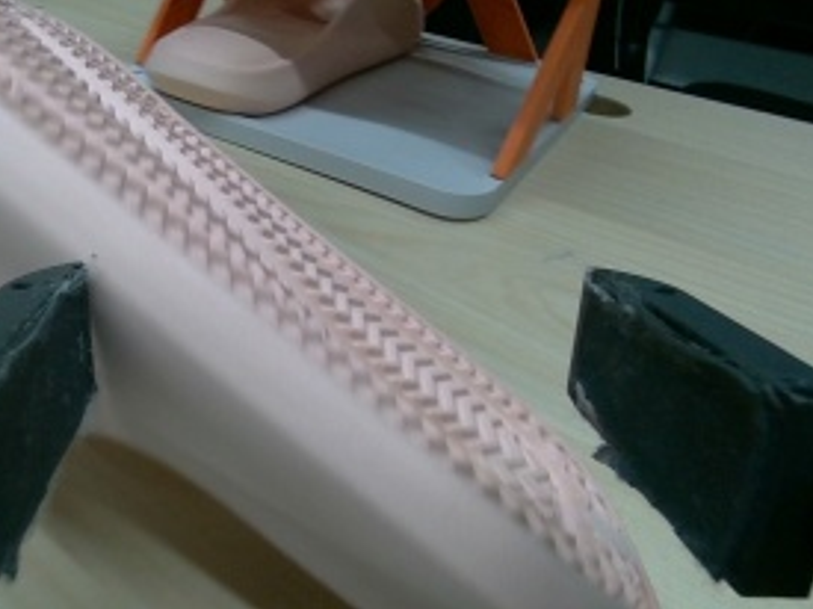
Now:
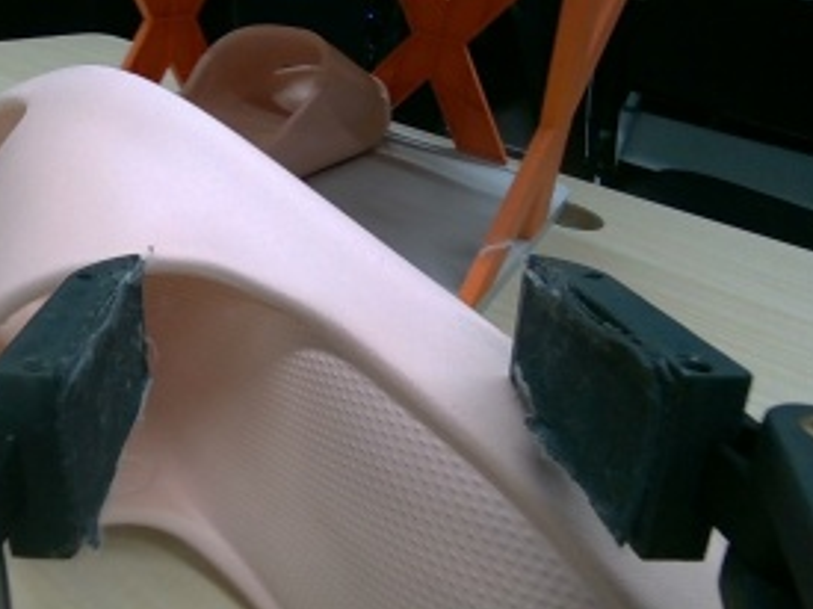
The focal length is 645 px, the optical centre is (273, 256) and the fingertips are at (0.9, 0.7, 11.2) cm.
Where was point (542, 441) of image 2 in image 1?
[578, 150]
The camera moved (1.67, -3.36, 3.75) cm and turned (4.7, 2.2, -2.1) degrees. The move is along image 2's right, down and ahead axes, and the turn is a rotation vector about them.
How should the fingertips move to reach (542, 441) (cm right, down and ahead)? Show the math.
Same point in image 1: (578, 150)
Lens distortion: small
Corrected for the turn = (578, 150) rotated by (-4.7, -2.2, 2.1) degrees = (548, 216)
Parallax in y = 216 - 441 = -225 px
Pixels from centre = 216 - 256 = -40 px
Depth = (focal length * move down - pixels from centre * move ahead) / parallax = (645 * (-3.36) - (-40) * 3.75) / (-225) = (-2167.2 - (-150)) / (-225) = -2017.2 / (-225) = 9.0 cm
Right of the camera = (x - centre x) * depth / focal length = (542 - 273) * 9.0 / 645 = 3.8 cm
Down from the camera = (y - centre y) * depth / focal length = (441 - 256) * 9.0 / 645 = 2.6 cm
Offset = (right, down, depth) - fingertips = (3.8, 2.6, 9.0) - (0.9, 0.7, 11.2) = (2.9, 1.9, -2.2) cm
Between the fingers? maybe
